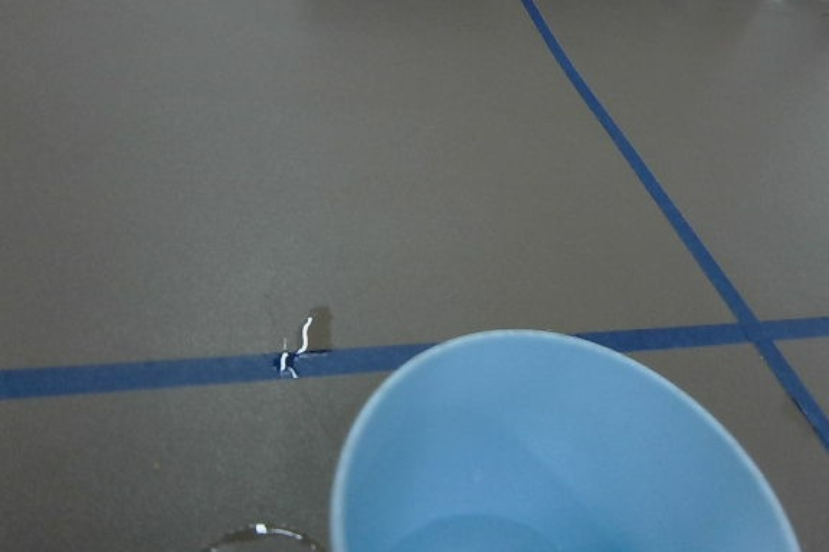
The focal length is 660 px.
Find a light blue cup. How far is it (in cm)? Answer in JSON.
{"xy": [510, 440], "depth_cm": 18.1}
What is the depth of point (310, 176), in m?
0.290
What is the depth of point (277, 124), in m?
0.314
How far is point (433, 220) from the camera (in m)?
0.286
